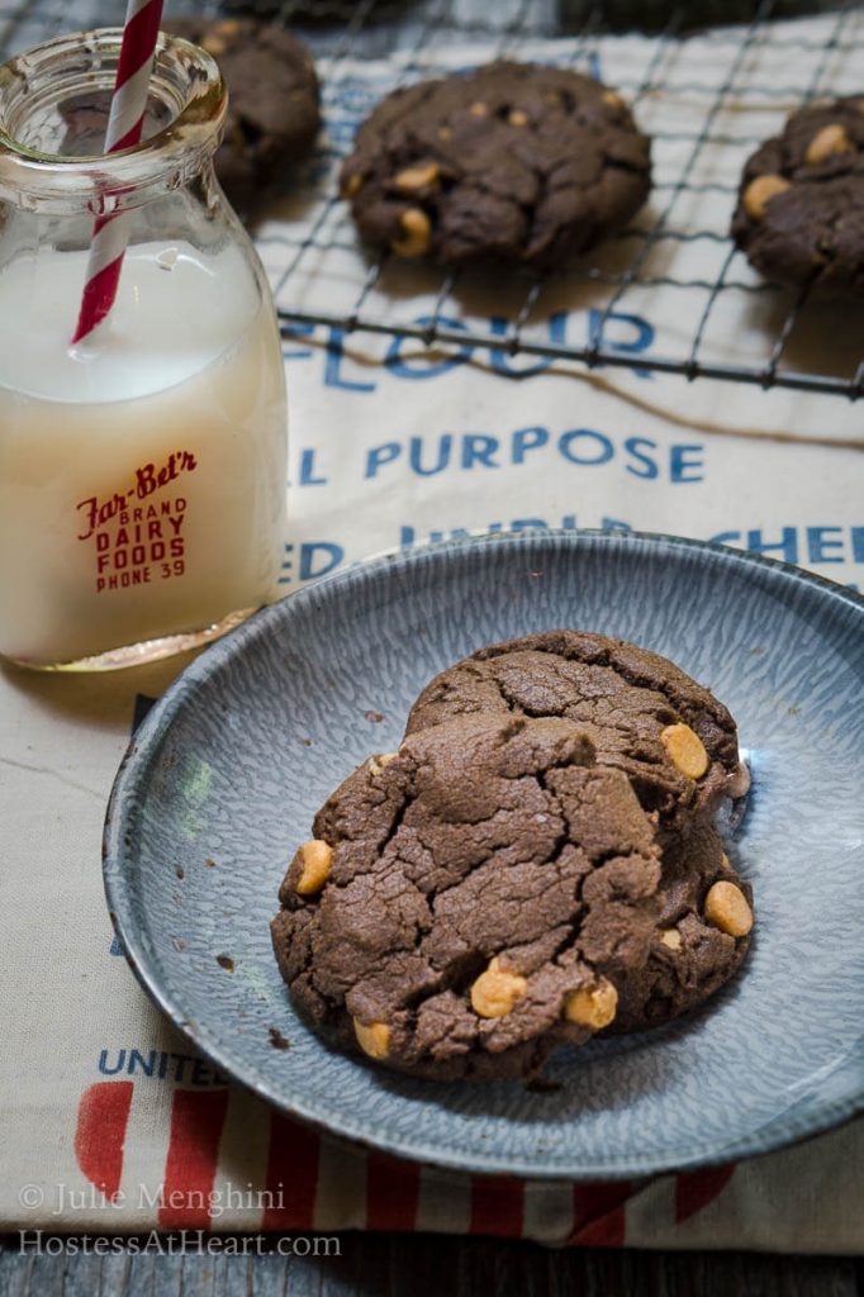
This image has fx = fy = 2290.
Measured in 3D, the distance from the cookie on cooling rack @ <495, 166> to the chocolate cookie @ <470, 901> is 23.9 centimetres.
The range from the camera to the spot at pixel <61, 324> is 44.0 centimetres.
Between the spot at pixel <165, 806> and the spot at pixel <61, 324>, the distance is 9.5 centimetres.
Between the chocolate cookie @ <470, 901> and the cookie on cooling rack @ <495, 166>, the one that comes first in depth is the chocolate cookie.
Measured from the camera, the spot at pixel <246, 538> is 47.5 centimetres away.
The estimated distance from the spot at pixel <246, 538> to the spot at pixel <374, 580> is 3.4 centimetres.
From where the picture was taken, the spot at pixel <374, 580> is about 45.7 centimetres away.
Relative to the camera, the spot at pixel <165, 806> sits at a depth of 42.4 centimetres.
